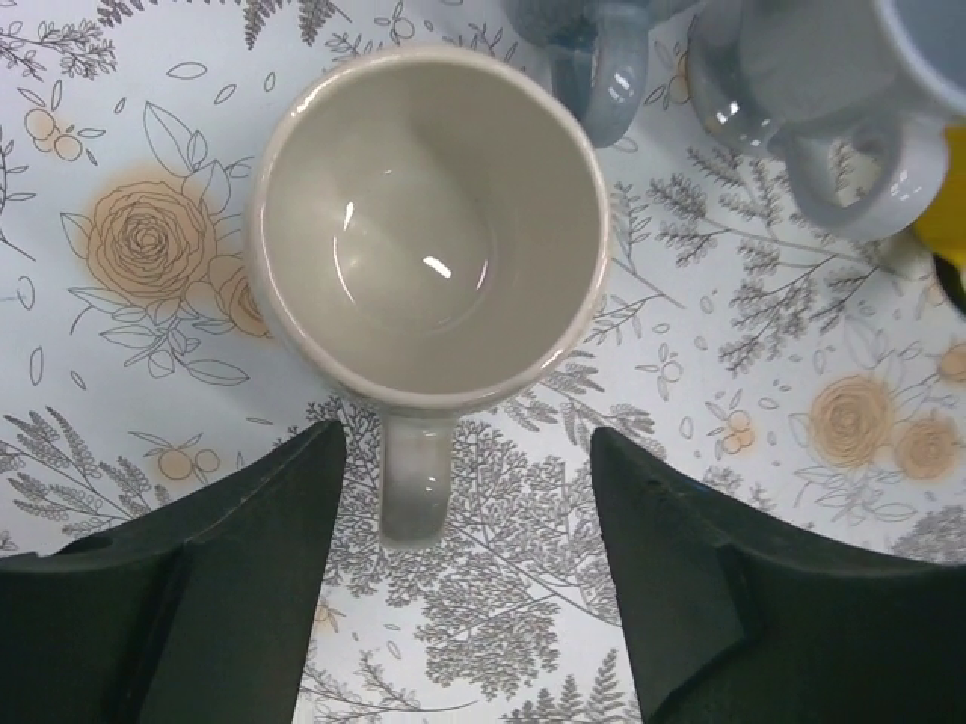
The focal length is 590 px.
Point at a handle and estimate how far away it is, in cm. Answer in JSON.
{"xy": [417, 445], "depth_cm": 14.2}
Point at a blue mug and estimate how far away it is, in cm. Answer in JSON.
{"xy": [595, 38], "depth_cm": 15.0}
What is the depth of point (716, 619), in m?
0.07
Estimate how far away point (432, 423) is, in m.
0.14
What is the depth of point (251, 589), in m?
0.09
